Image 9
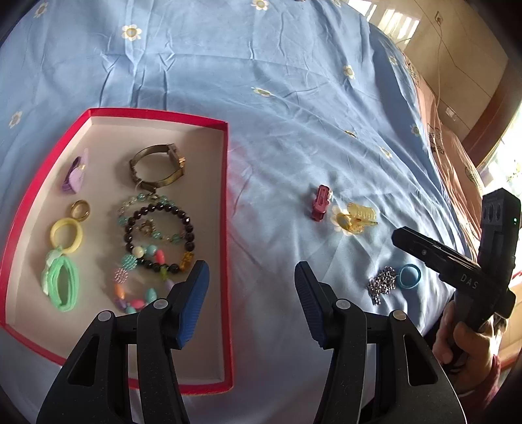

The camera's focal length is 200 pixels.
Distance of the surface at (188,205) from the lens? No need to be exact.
19 cm.

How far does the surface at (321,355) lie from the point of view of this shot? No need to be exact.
13 cm.

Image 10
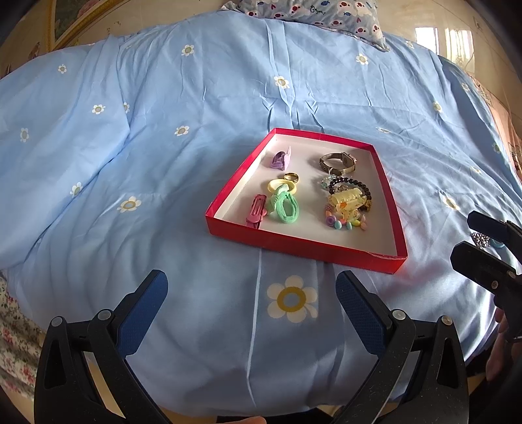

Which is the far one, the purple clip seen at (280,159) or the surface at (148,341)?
The purple clip seen at (280,159).

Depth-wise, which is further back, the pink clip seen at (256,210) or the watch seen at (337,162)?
The watch.

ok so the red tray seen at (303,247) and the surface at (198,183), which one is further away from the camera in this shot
The surface at (198,183).

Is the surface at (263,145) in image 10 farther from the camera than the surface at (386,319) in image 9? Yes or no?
Yes.

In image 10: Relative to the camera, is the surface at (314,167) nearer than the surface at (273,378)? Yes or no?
No.

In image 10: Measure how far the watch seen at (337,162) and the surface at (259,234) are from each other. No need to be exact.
23 cm.

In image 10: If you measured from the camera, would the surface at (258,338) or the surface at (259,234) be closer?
The surface at (258,338).

